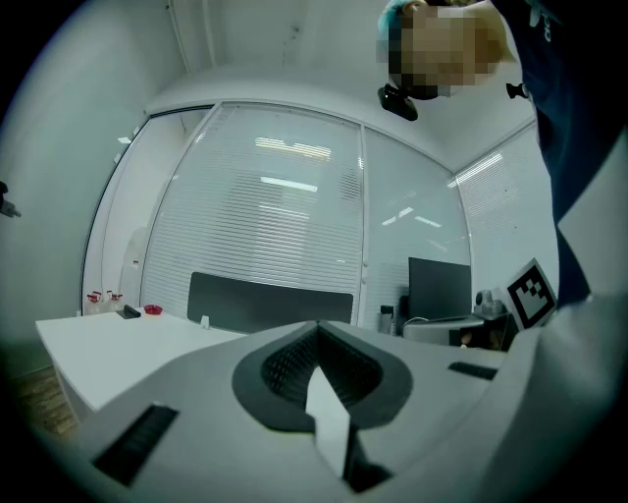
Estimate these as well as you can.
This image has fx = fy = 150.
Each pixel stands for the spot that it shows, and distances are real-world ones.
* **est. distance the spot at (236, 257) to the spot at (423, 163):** 184 cm
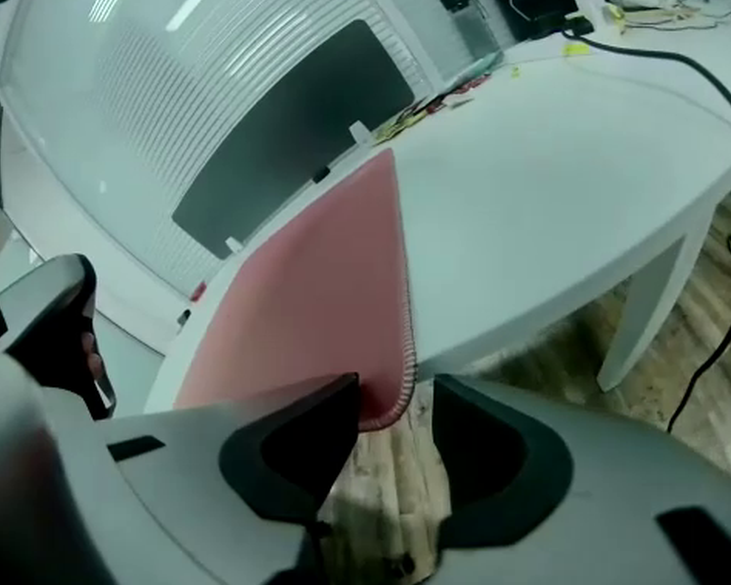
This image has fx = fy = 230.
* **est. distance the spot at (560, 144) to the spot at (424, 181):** 13 cm
